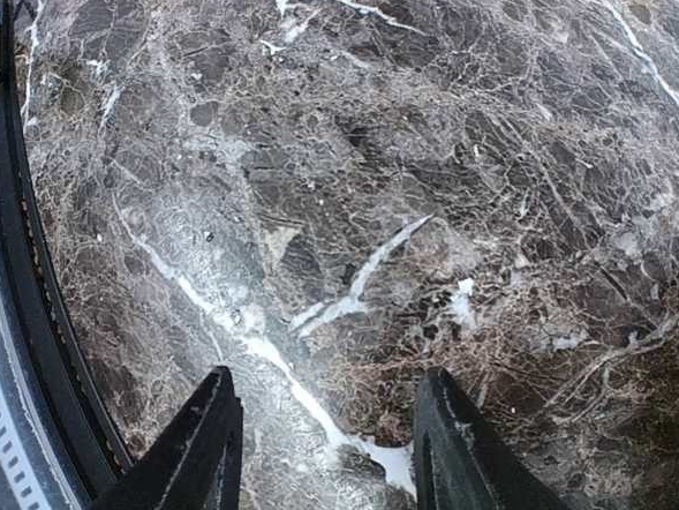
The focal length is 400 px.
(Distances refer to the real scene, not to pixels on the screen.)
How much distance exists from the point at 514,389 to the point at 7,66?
0.48 metres

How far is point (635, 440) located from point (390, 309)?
0.401ft

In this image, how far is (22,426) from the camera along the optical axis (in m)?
0.17

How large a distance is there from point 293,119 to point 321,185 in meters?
0.04

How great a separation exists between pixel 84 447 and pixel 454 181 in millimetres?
229

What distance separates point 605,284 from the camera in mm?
136

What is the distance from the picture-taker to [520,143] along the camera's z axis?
0.15m

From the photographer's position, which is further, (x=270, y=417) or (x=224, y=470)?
(x=270, y=417)

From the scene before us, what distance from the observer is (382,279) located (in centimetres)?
15.5

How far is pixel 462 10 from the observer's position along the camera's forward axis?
0.567ft

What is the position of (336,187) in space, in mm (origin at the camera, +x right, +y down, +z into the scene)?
(-1, -29, 166)

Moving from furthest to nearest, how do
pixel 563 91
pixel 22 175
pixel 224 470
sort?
pixel 22 175, pixel 563 91, pixel 224 470

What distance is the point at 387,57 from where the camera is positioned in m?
0.17

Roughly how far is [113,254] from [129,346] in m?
0.05

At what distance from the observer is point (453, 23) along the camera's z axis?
0.17 meters

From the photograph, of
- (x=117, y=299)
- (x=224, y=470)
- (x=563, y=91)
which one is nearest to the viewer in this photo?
(x=224, y=470)

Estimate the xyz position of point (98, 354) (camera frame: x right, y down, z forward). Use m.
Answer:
(-0.125, 0.052, 0.175)

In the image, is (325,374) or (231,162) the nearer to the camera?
(325,374)

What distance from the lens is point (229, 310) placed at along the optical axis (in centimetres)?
16.5

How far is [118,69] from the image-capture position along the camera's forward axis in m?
0.21

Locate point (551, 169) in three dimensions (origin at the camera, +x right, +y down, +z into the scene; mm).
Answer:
(91, -36, 150)

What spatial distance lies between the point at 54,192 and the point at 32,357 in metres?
0.10
